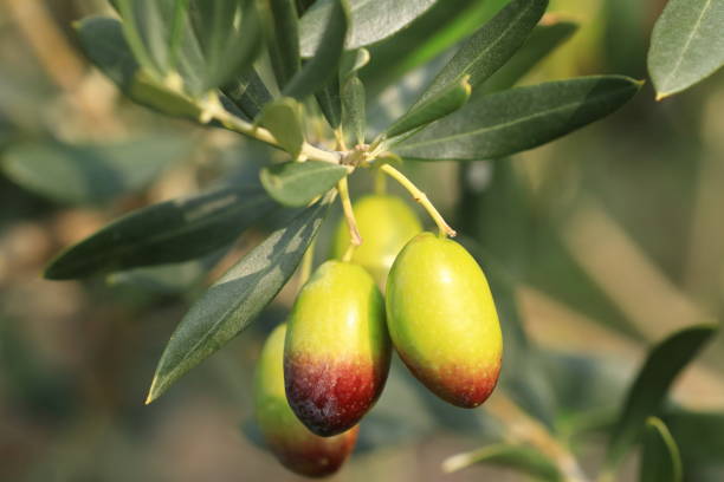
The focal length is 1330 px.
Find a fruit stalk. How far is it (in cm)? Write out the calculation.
Location: (420, 200)
Opposite edges: (386, 164), (454, 235)
Apparent size = √((454 - 386)² + (235 - 164)²) = 98 px
Real size ≈ 1.3 cm
Depth = focal length × real size / apparent size = 1330 × 1.3 / 98 = 17.6 cm
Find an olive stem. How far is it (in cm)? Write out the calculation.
Location: (263, 132)
Opposite edges: (202, 108), (338, 163)
Apparent size = √((338 - 202)² + (163 - 108)²) = 147 px
Real size ≈ 1.8 cm
Depth = focal length × real size / apparent size = 1330 × 1.8 / 147 = 16.3 cm
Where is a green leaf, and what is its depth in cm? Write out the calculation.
Location: (518, 118)
Opposite edges: (395, 151), (639, 85)
Apparent size = √((639 - 395)² + (151 - 85)²) = 253 px
Real size ≈ 3.4 cm
Depth = focal length × real size / apparent size = 1330 × 3.4 / 253 = 17.9 cm
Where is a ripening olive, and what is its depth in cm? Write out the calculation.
Location: (336, 349)
Opposite edges: (327, 435), (344, 262)
Apparent size = √((344 - 327)² + (435 - 262)²) = 174 px
Real size ≈ 2.2 cm
Depth = focal length × real size / apparent size = 1330 × 2.2 / 174 = 16.8 cm
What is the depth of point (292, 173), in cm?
16.5
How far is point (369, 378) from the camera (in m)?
0.17
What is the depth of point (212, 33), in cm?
15.9
